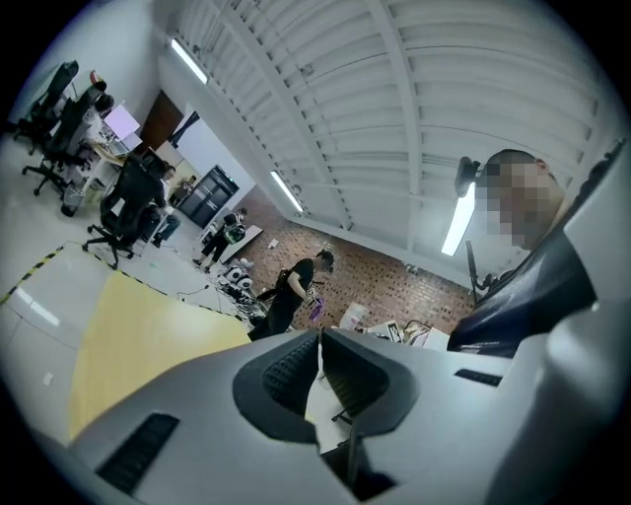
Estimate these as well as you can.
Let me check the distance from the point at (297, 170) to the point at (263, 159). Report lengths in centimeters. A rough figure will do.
It comes to 94 cm.
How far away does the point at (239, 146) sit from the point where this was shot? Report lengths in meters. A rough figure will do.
The camera is 2.94 m from the point at (239, 146).
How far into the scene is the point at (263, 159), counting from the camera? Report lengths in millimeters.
Depth: 3127 mm.
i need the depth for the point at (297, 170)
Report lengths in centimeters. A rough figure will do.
Approximately 307 cm.
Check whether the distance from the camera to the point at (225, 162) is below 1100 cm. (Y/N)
Y
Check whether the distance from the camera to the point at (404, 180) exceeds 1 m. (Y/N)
Y
